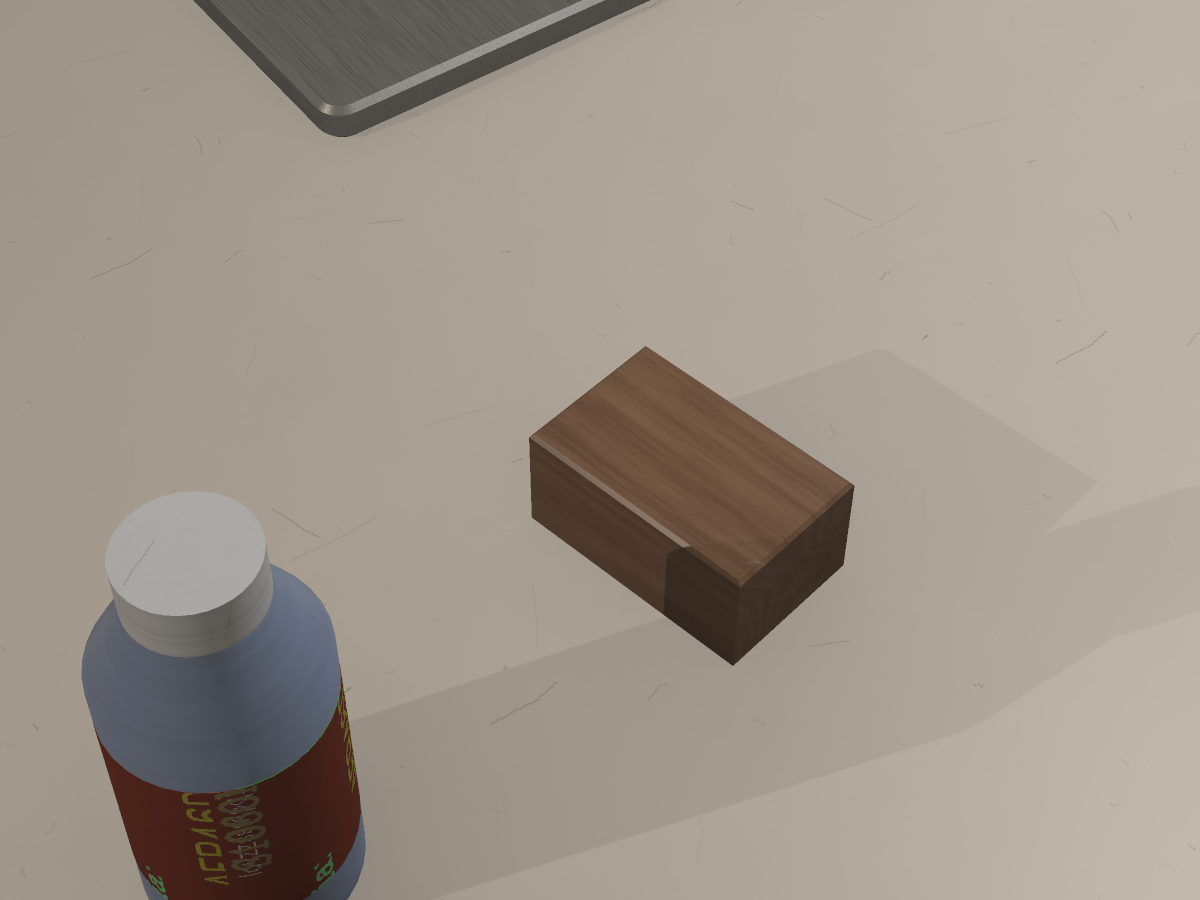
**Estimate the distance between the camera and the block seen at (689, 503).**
Approx. 51.8 cm

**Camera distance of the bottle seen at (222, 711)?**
Approx. 41.7 cm

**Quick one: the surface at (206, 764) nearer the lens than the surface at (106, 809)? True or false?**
True

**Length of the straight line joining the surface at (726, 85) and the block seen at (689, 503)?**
Approx. 19.8 cm

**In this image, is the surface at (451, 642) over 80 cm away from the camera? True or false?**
False

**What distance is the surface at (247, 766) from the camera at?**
Approx. 42.4 cm

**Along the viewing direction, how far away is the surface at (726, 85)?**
Approx. 67.0 cm

